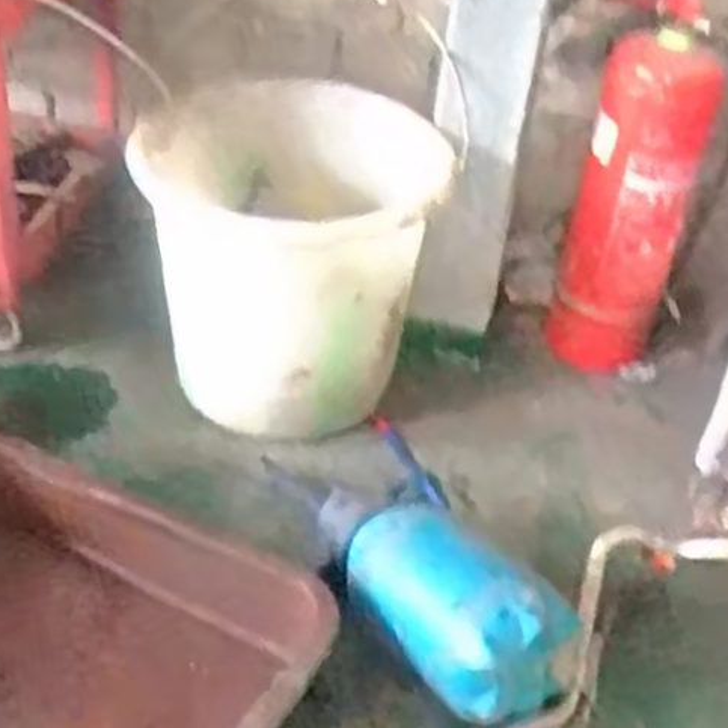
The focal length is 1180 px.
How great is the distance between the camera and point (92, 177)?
4.663 ft

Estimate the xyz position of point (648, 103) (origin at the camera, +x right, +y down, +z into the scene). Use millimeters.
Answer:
(313, -287, 1319)

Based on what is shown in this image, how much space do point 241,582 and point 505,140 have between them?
0.574m

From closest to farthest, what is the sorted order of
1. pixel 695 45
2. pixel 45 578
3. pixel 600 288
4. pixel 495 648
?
pixel 495 648 < pixel 45 578 < pixel 695 45 < pixel 600 288

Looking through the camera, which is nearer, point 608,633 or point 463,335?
point 608,633

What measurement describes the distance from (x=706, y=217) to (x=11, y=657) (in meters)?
0.952

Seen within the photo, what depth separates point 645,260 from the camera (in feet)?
4.555

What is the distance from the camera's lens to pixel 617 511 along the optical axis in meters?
1.327

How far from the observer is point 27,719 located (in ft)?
3.401

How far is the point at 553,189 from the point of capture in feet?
5.144

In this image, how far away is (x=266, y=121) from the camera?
131.2 centimetres

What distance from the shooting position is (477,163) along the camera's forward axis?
1.352 m

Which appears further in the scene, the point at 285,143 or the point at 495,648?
the point at 285,143

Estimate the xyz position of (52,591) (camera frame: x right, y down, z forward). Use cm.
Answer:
(-29.4, 21.5, 110.2)

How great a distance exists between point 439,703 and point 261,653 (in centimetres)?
16.8

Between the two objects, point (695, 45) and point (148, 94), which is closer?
point (695, 45)

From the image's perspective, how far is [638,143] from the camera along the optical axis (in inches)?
52.92

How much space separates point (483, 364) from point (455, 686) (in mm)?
571

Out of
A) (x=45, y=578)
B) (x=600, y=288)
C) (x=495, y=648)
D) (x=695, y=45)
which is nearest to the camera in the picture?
(x=495, y=648)

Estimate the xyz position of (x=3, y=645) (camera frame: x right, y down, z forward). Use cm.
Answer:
(-33.1, 25.9, 106.9)

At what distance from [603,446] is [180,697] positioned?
0.599 m

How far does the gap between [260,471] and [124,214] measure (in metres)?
0.354

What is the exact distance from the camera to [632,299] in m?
1.465
